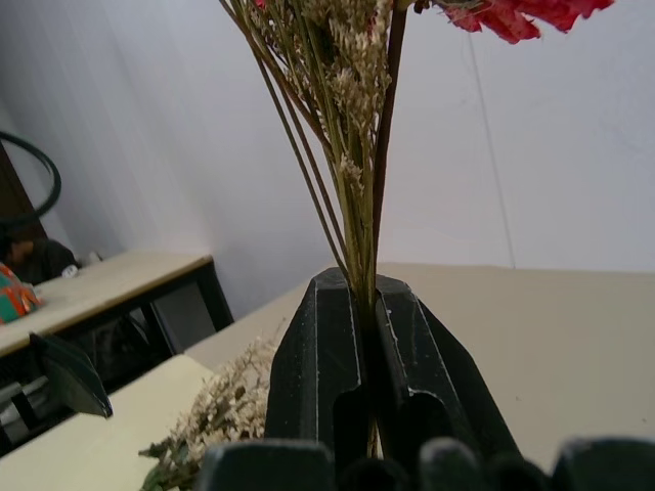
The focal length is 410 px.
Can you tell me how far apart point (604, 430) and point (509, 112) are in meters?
0.381

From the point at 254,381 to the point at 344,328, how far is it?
1.088 feet

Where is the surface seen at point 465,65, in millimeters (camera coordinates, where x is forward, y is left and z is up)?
(538, -188, 238)

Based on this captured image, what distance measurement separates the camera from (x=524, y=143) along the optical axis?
1.714ft

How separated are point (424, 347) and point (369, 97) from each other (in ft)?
0.150

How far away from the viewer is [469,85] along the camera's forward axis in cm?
54.5

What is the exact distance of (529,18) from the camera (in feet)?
0.286

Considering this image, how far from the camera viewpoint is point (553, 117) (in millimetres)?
486

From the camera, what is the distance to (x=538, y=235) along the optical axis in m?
0.555

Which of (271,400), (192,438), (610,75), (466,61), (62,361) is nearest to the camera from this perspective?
(271,400)

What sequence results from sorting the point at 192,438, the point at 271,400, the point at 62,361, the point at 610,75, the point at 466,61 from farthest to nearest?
the point at 466,61 > the point at 610,75 > the point at 192,438 > the point at 62,361 > the point at 271,400

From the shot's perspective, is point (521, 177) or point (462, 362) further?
point (521, 177)

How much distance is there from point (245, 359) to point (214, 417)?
0.060 meters

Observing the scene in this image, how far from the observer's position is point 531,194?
0.541 meters

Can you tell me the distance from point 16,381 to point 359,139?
0.815 feet

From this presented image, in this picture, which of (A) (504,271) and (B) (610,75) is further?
(A) (504,271)

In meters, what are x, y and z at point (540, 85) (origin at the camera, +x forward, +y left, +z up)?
(0.483, -0.259, 0.191)

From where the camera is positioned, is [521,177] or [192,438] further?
[521,177]

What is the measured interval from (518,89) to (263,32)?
1.671 ft

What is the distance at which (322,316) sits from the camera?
0.233ft

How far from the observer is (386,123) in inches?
3.09

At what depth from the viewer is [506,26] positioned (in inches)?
3.46

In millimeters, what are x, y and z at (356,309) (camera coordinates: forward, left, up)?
(75, -6, -12)
